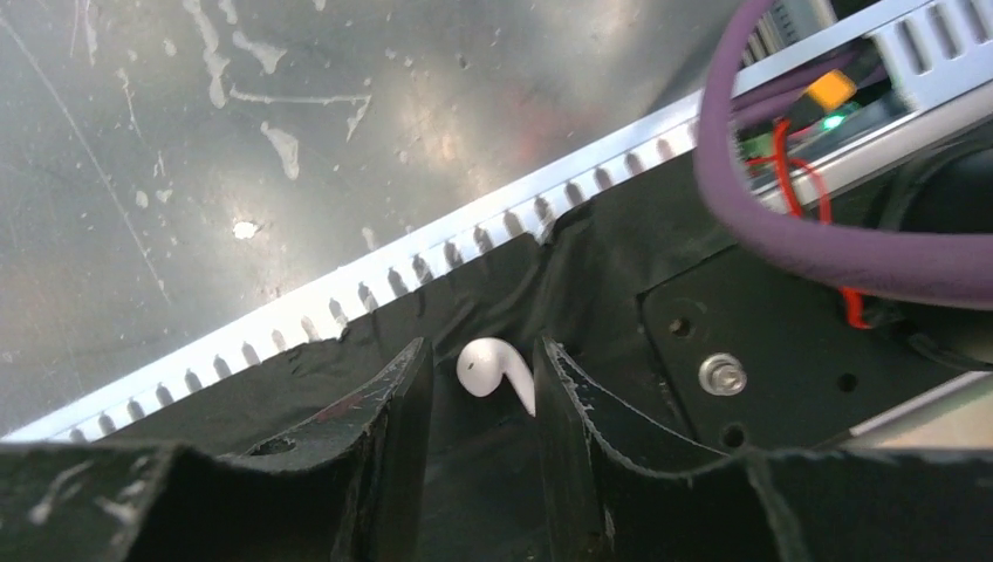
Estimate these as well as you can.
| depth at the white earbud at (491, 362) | 16 cm |
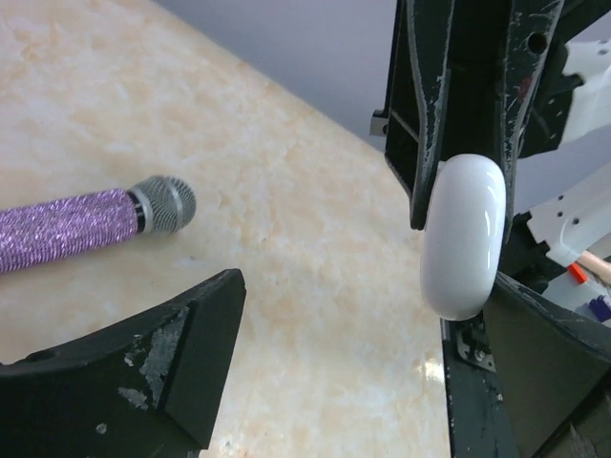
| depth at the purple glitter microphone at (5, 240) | 25 cm |
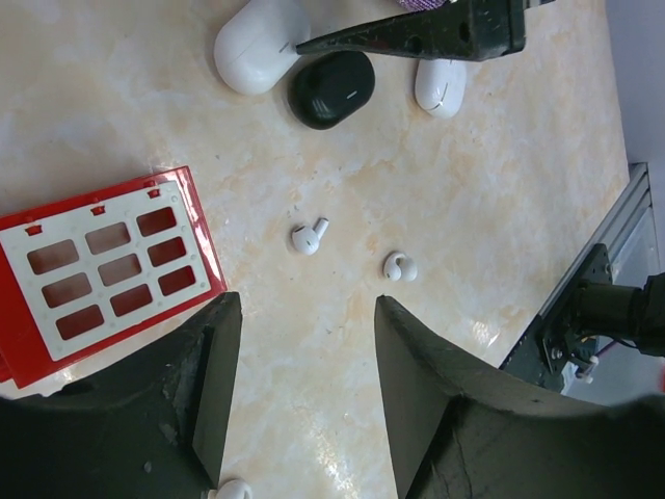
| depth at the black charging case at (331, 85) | 27 cm |
